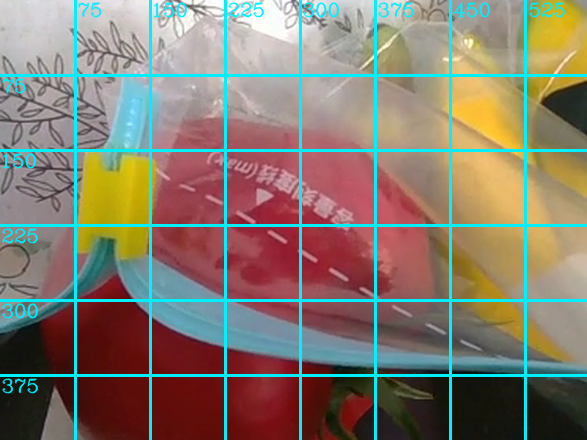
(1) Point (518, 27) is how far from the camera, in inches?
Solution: roughly 7.5 inches
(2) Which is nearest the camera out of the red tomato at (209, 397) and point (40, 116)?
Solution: the red tomato at (209, 397)
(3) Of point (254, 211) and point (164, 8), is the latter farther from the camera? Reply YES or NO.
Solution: YES
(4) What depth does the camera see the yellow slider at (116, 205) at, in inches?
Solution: roughly 4.1 inches
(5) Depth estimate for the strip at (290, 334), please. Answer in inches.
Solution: roughly 4.4 inches
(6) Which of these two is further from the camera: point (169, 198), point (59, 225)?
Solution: point (59, 225)
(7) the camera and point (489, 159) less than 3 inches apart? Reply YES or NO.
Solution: NO
